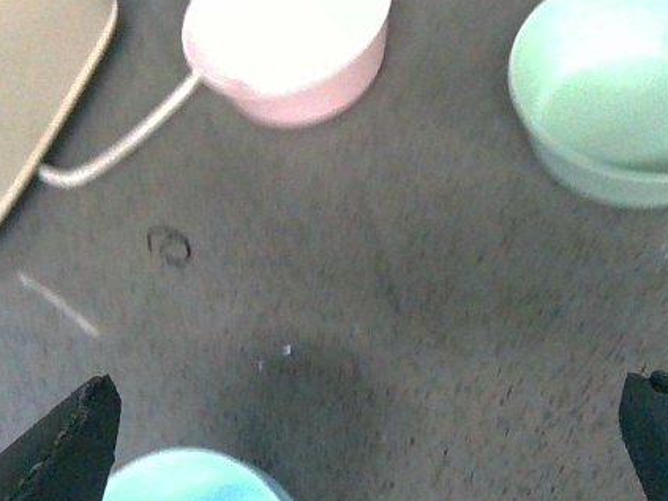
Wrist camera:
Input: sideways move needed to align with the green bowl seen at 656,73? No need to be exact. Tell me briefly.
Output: 0.16 metres to the right, more or less.
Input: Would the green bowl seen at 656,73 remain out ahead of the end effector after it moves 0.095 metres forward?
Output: Yes.
